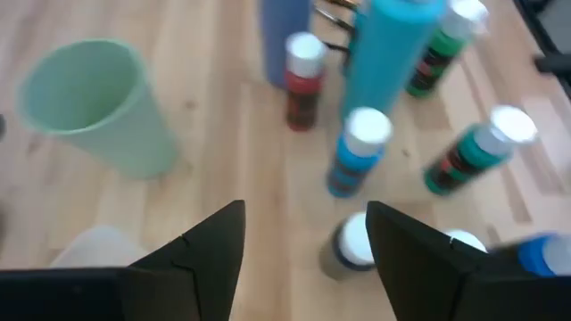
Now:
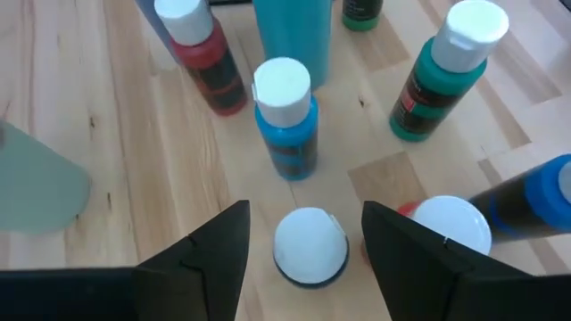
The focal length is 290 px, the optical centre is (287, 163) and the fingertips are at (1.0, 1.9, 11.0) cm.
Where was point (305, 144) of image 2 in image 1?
[366, 171]
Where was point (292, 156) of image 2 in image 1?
[352, 178]
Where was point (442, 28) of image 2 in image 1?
[487, 121]
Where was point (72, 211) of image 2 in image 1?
[159, 168]
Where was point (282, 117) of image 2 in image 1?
[360, 148]
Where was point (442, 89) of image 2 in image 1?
[474, 163]
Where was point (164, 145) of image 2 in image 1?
[242, 140]
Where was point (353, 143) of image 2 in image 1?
[391, 181]
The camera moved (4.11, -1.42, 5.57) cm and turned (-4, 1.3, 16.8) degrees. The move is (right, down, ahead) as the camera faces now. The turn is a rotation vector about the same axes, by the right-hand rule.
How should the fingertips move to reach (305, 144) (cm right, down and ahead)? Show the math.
Same point in image 1: (366, 171)
Lens distortion: small
Without the rotation = (366, 171) rotated by (4, -1.3, -16.8) degrees = (355, 129)
Disparity in x = 355 - 305 = 50 px
Pixels from centre = 355 - 287 = 68 px
Depth = (focal length * move right - pixels from centre * move ahead) / disparity = (290 * 4.11 - 68 * 5.57) / 50 = (1191.9 - 378.76) / 50 = 813.14 / 50 = 16.3 cm
Right of the camera = (x - centre x) * depth / focal length = (305 - 287) * 16.3 / 290 = 1.0 cm
Down from the camera = (y - centre y) * depth / focal length = (144 - 163) * 16.3 / 290 = -1.1 cm
Offset = (right, down, depth) - fingertips = (1.0, -1.1, 16.3) - (1.0, 1.9, 11.0) = (0.0, -3.0, 5.3) cm
Would closing now pinch that exact spot? no
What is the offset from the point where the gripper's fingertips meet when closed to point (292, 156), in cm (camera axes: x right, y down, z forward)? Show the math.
Same point in image 1: (352, 178)
Lens distortion: small
Without the rotation = (352, 178) rotated by (4, -1.3, -16.8) degrees = (344, 140)
Disparity in x = 344 - 292 = 52 px
Pixels from centre = 344 - 287 = 57 px
Depth = (focal length * move right - pixels from centre * move ahead) / disparity = (290 * 4.11 - 57 * 5.57) / 52 = (1191.9 - 317.49) / 52 = 874.41 / 52 = 16.8 cm
Right of the camera = (x - centre x) * depth / focal length = (292 - 287) * 16.8 / 290 = 0.3 cm
Down from the camera = (y - centre y) * depth / focal length = (156 - 163) * 16.8 / 290 = -0.4 cm
Offset = (right, down, depth) - fingertips = (0.3, -0.4, 16.8) - (1.0, 1.9, 11.0) = (-0.7, -2.3, 5.8) cm
Would closing now pinch that exact spot? no
